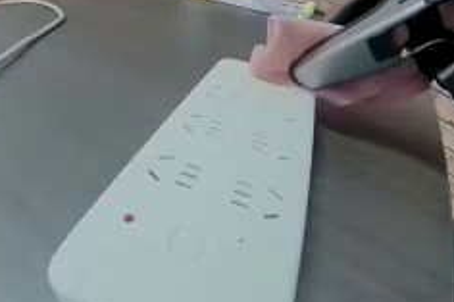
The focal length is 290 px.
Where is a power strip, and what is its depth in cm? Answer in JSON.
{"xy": [183, 260], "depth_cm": 9.9}
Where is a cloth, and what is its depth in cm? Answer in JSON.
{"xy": [291, 37], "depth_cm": 18.7}
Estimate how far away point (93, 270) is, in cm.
9.3
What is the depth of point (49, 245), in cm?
13.0
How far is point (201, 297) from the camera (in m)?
0.090
